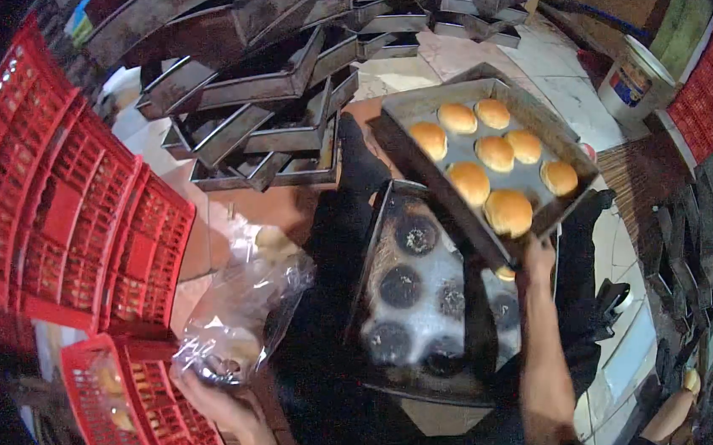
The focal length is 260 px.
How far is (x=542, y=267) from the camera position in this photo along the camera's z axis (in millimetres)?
294

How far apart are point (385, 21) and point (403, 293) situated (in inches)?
32.76

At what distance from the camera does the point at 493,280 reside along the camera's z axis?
501 millimetres

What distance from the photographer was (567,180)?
460 millimetres

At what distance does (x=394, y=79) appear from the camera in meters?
0.776

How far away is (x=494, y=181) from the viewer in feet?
1.622

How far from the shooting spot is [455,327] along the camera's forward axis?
1.549 feet

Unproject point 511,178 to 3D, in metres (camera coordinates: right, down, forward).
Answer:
(0.334, -0.095, 0.494)

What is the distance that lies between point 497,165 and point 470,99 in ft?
0.731

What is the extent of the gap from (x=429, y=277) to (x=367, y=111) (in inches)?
19.47

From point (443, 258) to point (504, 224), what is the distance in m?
0.150

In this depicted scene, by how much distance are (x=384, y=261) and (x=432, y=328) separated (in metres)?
0.168

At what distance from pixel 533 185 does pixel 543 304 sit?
1.073 feet

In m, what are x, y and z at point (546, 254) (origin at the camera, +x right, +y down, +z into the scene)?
(0.277, 0.048, 0.312)

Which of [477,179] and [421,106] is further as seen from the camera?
[421,106]

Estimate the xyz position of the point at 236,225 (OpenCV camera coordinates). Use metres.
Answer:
(-0.297, 0.009, 0.601)

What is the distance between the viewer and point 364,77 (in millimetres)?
777

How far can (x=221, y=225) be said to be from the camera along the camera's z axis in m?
0.606

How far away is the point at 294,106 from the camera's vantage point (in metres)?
0.532
